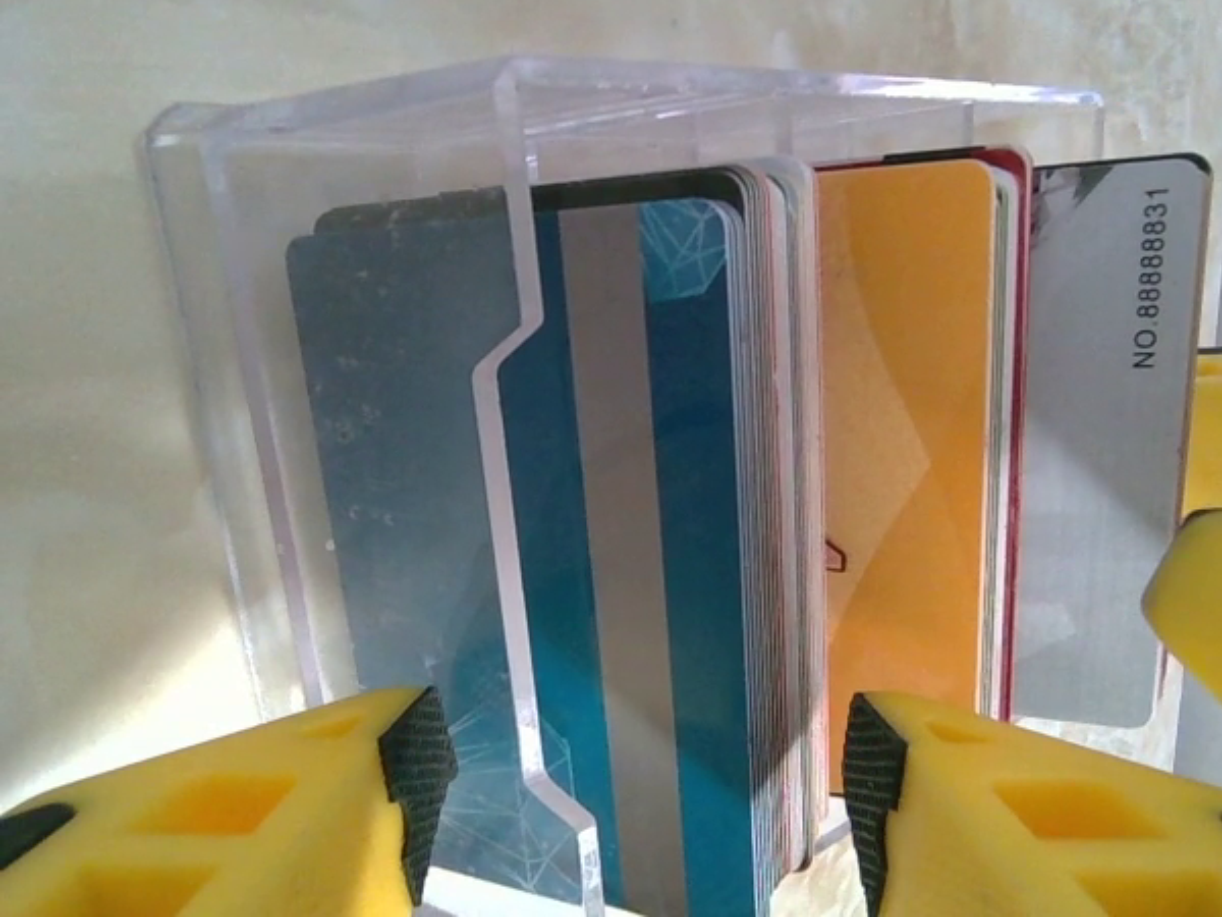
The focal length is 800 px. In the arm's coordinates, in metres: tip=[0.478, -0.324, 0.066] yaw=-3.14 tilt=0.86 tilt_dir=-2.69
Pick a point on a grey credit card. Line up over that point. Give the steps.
Grey credit card: pixel (1115, 270)
Where the gripper would land: (645, 727)
Gap right in the picture ≈ 0.070 m
Gap up in the picture ≈ 0.056 m
Picture right, in the arm's axes = (cos(yaw), sin(yaw)) = (cos(-3.14), sin(-3.14)) = (-1.000, -0.002)
Picture up, in the arm's axes = (-sin(yaw), cos(yaw)) = (0.002, -1.000)
Move = gap right · picture right + gap up · picture up = 0.070 · (-1.000, -0.002) + 0.056 · (0.002, -1.000) = (-0.070, -0.056) m
Goal = tip + move = (0.478, -0.324) + (-0.070, -0.056) = (0.408, -0.380) m
Length of the move = √((-0.070)² + (-0.056)²) = 0.090 m
Lined up already (within 0.02 m)? 0.090 ≥ 0.02, so no
